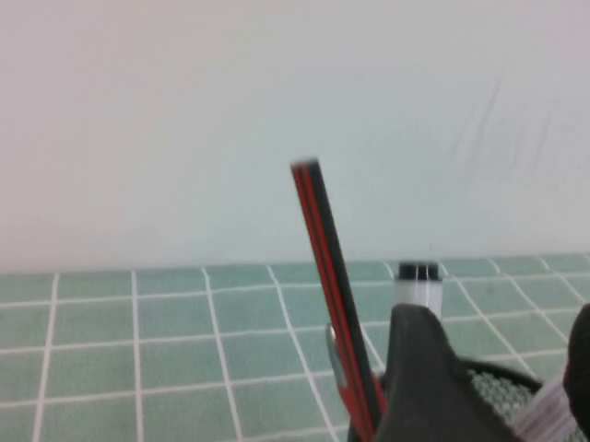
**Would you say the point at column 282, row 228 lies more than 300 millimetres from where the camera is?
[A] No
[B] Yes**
[B]

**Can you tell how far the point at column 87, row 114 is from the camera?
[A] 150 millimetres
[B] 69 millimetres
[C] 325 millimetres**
[C]

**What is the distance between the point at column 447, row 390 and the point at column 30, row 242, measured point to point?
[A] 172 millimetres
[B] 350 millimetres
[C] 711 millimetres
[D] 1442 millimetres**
[B]

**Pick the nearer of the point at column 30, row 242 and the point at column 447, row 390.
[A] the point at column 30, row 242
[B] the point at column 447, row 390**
[B]

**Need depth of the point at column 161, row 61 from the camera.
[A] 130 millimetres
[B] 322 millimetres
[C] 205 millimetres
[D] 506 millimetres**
[B]

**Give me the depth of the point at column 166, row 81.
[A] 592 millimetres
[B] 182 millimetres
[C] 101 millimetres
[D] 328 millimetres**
[D]

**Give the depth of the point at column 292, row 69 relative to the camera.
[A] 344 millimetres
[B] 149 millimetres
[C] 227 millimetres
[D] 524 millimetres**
[A]

